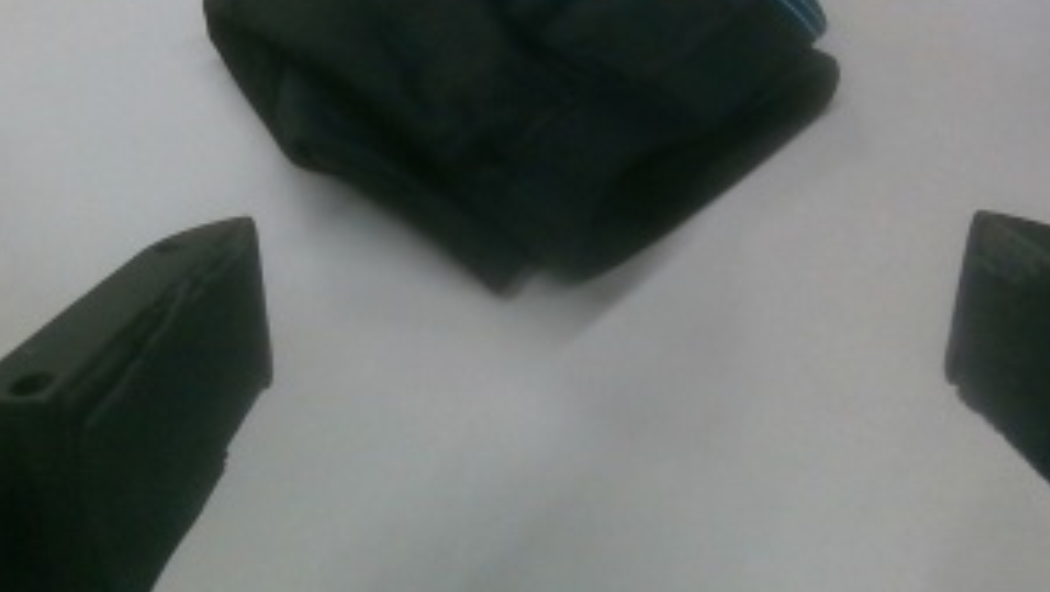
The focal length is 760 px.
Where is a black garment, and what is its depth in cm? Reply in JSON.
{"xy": [540, 68], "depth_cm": 22.7}
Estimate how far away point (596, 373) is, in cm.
19.1
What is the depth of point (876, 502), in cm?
16.9
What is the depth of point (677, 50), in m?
0.25
